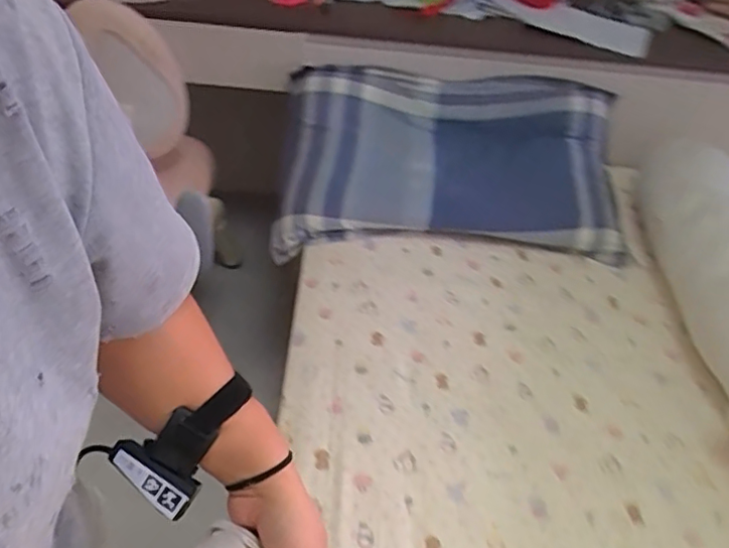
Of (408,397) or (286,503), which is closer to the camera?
(286,503)

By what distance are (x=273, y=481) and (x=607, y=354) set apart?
2.408 feet

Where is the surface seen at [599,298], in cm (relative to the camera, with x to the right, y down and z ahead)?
(43.7, 4.6, 107.6)

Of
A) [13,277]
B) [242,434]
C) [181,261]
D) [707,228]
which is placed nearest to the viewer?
[13,277]

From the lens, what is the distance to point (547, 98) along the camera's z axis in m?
1.303

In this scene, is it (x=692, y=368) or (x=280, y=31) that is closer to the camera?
(x=692, y=368)

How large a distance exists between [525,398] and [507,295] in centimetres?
22.0

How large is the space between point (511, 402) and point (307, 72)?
2.674 ft

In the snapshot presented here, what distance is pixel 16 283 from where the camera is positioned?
0.227 metres

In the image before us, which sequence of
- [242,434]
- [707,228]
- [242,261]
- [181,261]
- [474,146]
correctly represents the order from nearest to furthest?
[181,261] → [242,434] → [707,228] → [474,146] → [242,261]

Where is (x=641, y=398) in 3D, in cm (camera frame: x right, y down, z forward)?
(43.2, 19.4, 90.2)

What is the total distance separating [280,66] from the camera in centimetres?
134.3

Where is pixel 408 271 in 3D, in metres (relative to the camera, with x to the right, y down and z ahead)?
(0.081, -0.005, 1.075)

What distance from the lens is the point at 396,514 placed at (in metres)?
0.751

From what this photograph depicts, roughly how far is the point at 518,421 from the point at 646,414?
0.200 meters

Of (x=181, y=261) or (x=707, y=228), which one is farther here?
(x=707, y=228)

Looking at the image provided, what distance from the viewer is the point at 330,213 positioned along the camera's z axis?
1107 mm

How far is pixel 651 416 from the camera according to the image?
877mm

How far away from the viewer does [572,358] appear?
95.6 cm

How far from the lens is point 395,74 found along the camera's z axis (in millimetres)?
1309

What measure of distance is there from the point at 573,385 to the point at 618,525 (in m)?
0.218

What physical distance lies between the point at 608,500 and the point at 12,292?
0.796 meters

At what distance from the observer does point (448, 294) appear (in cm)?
105.1
